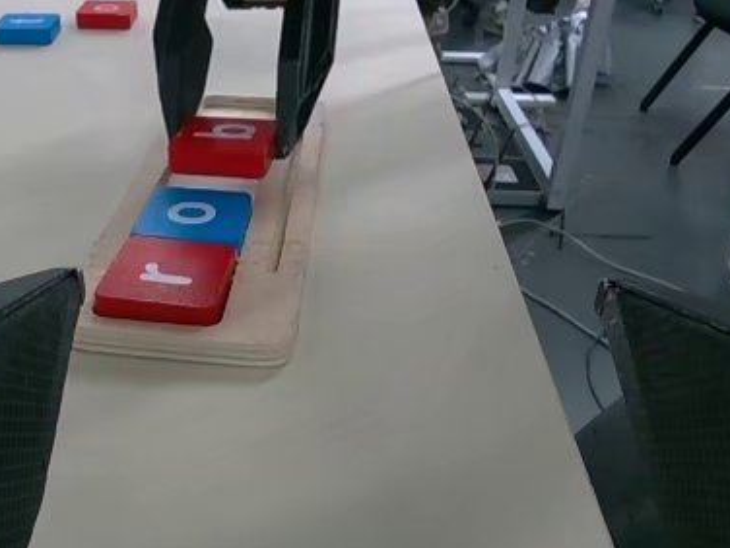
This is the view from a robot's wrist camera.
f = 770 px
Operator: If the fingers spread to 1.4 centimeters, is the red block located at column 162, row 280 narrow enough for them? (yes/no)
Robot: no
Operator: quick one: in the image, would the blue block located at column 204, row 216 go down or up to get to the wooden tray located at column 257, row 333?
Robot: down
